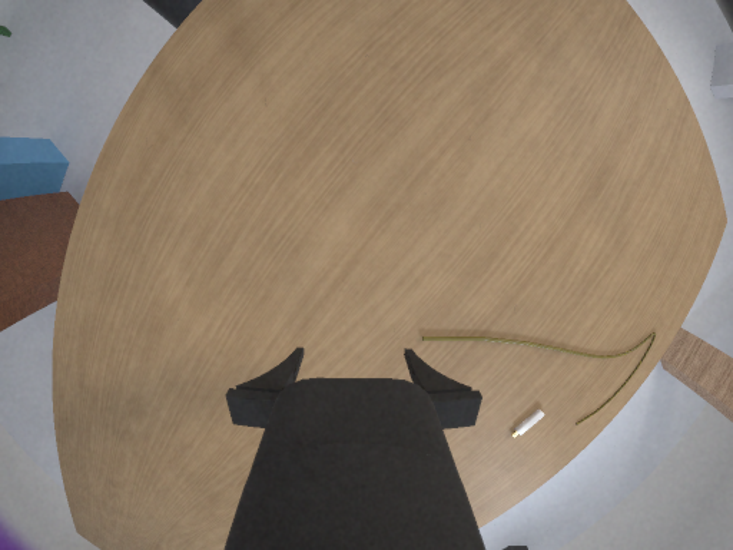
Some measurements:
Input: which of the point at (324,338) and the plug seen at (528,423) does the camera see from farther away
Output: the plug seen at (528,423)
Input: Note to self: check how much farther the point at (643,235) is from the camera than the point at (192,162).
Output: 3.5 cm
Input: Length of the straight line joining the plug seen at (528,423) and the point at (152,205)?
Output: 39.9 cm
